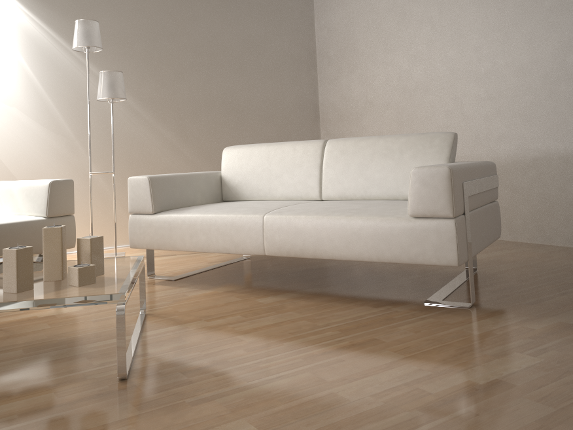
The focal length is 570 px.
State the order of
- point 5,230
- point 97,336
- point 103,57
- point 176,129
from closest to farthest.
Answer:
point 97,336 < point 5,230 < point 103,57 < point 176,129

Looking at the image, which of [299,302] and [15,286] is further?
[299,302]

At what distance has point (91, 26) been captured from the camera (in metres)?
3.77

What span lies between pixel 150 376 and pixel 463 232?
1305 millimetres

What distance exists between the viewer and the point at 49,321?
8.16 feet

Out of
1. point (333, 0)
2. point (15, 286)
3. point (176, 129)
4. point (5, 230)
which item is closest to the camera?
point (15, 286)

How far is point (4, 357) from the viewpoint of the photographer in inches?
80.4

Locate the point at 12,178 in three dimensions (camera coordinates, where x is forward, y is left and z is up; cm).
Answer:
(413, 199, 26)

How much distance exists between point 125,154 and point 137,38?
971 mm

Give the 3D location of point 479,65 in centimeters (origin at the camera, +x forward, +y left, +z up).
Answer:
(411, -141, 109)

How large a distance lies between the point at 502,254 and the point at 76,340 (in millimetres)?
2507

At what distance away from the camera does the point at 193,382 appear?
68.9 inches

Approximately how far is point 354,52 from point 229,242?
300 cm

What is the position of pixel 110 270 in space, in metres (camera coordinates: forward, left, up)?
(2.17, 0.65, -0.20)

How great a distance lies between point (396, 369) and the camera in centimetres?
179

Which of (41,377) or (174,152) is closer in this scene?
(41,377)

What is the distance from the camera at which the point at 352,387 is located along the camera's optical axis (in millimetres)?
1673

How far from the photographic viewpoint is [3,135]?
4.07 m

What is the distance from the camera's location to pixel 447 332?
2.12 m

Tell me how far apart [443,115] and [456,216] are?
234 cm

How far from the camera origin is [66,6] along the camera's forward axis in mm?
4231

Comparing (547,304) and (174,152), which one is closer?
(547,304)

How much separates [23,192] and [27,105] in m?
1.22
